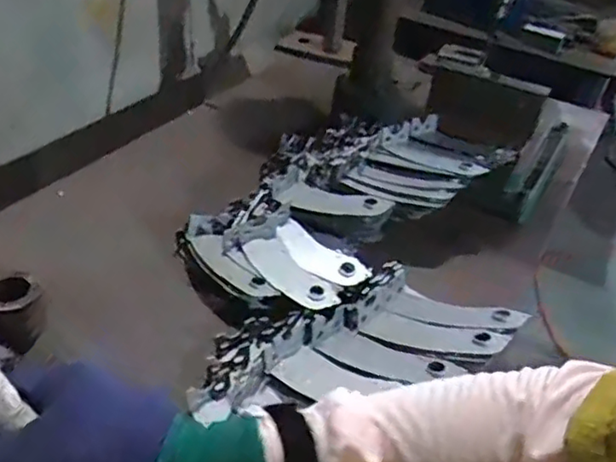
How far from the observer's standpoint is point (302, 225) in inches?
39.07

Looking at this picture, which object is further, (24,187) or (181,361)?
(24,187)

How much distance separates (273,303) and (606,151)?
2009 mm

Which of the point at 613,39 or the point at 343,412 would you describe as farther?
the point at 613,39

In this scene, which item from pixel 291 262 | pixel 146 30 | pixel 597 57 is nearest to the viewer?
pixel 291 262

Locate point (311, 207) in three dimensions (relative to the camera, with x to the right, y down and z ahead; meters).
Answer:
(0.005, -0.037, 0.994)

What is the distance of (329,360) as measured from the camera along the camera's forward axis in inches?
30.80

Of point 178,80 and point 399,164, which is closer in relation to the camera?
point 399,164

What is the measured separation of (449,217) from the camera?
1.08 meters

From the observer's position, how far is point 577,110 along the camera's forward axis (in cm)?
156.6

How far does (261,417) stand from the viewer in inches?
13.91

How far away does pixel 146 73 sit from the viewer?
6.026 ft

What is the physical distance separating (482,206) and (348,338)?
1.467ft

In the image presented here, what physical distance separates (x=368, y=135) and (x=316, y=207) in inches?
7.34

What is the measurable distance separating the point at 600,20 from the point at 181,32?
1.19 m

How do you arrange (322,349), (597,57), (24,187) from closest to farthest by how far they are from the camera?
(322,349) → (24,187) → (597,57)

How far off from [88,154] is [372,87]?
3.197 feet

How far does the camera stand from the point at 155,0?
66.93 inches

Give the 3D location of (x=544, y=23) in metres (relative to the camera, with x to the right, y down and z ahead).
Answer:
(0.673, -0.592, 1.838)

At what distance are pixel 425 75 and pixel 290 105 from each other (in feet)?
1.76

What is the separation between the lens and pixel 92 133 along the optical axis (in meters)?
1.91

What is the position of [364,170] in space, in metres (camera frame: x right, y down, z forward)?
(0.091, -0.098, 1.038)

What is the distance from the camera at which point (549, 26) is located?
6.096 feet
